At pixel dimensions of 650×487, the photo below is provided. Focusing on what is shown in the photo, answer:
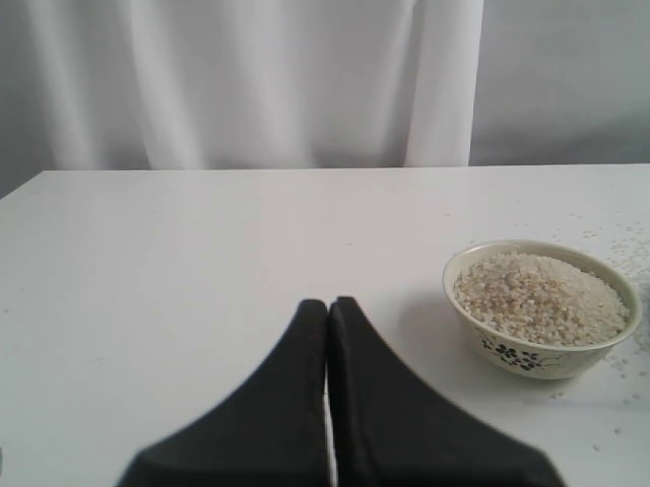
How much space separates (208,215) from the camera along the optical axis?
570 mm

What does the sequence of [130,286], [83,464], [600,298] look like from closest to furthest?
[83,464], [600,298], [130,286]

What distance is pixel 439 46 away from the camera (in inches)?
24.84

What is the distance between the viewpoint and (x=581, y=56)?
667 mm

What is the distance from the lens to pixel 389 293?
0.426 m

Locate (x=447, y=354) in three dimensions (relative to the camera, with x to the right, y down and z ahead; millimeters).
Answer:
(89, 95, 358)

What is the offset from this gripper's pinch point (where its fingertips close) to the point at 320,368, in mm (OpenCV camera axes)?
(-2, -7, -34)

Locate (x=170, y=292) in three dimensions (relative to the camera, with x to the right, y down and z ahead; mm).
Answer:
(-133, 62, 435)

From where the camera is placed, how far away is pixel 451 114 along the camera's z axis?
66.3 cm

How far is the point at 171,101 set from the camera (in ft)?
2.205

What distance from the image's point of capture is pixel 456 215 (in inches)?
21.81

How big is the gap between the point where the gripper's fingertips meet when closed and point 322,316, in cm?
1.9

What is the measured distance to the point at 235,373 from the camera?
0.344 meters

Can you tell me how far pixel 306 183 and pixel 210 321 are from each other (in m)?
0.290

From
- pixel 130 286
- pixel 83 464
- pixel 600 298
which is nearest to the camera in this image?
pixel 83 464

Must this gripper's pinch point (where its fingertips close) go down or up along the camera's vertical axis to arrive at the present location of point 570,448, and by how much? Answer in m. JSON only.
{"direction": "down", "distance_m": 0.097}

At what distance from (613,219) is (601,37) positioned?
10.70 inches

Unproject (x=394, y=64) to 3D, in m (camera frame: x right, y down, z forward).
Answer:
(0.093, -0.205, 0.656)

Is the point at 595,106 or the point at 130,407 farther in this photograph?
the point at 595,106

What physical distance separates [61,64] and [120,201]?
206 millimetres

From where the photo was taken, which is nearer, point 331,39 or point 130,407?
point 130,407

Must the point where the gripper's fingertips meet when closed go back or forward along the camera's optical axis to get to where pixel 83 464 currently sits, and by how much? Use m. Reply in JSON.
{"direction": "forward", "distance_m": 0.164}

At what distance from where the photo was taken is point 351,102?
2.244 ft

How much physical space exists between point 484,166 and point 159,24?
46.0 centimetres

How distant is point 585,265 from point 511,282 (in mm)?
57

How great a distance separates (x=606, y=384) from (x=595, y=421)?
3.6 centimetres
